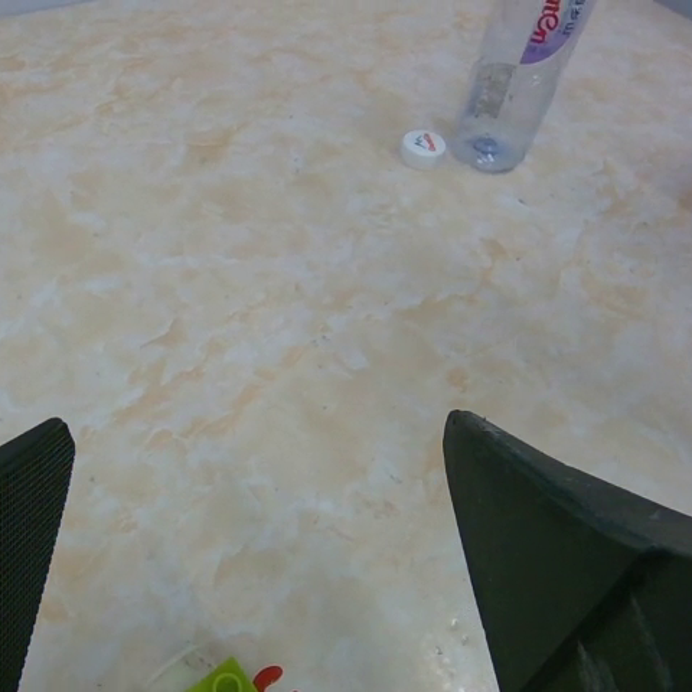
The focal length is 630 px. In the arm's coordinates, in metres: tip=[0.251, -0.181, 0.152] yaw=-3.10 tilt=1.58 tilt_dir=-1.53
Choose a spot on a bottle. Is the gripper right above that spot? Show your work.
Bottle: pixel (518, 69)
Going straight down, the gripper lands at: (242, 612)
Offset right in the image: about 0.165 m
Offset up in the image: about 0.303 m
Image right, in the arm's axes = (cos(yaw), sin(yaw)) = (cos(-3.10), sin(-3.10)) = (-0.999, -0.042)
Image up, in the arm's axes = (-sin(yaw), cos(yaw)) = (0.042, -0.999)
Move = offset right * image right + offset up * image up = 0.165 * (-0.999, -0.042) + 0.303 * (0.042, -0.999) = (-0.152, -0.310) m
Goal = tip + move = (0.251, -0.181) + (-0.152, -0.310) = (0.099, -0.491) m
Length of the move = sqrt((-0.152)^2 + (-0.310)^2) = 0.345 m
Lined up (within 0.02 m)? 0.345 >= 0.02, so no
